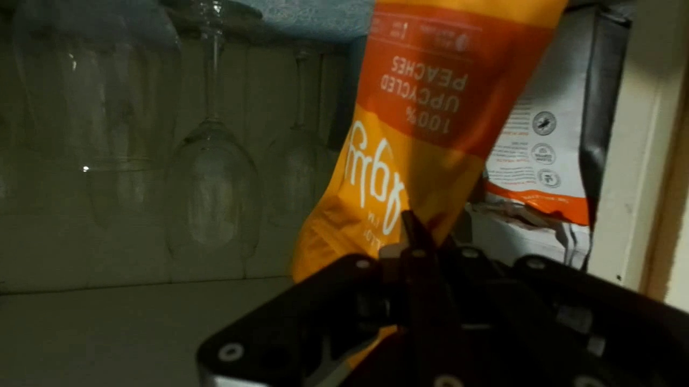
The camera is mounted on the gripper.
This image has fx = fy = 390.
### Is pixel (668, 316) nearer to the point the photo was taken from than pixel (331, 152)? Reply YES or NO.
YES

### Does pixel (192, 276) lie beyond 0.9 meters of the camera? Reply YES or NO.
NO

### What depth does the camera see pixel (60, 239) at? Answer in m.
~0.401 meters

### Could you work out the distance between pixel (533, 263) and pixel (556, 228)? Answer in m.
~0.181 meters

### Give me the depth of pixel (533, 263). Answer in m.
~0.120 meters

